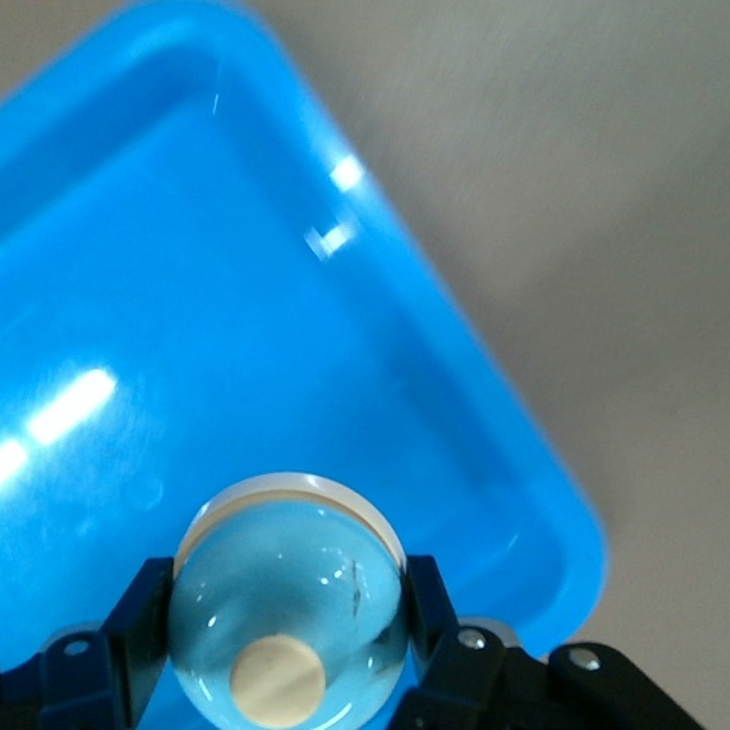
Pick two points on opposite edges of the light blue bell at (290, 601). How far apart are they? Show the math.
Actual size: about 5.5 cm
Endpoints: (171, 601), (405, 601)
Size in pixels = 405 - 171 = 234 px
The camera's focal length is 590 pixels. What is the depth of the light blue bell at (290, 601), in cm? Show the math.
Distance from the camera = focal length * actual size / size in pixels = 590 * 5.5 / 234 = 13.9 cm
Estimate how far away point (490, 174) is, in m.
0.22
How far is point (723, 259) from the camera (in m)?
0.23
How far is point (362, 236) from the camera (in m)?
0.20
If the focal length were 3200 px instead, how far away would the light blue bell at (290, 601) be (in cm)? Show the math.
Distance from the camera = focal length * actual size / size in pixels = 3200 * 5.5 / 234 = 75.2 cm
